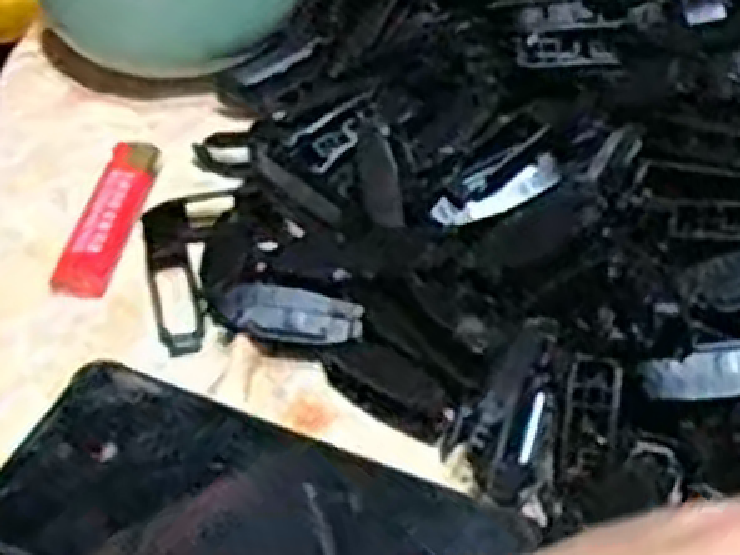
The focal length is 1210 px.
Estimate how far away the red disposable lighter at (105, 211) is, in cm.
47.9
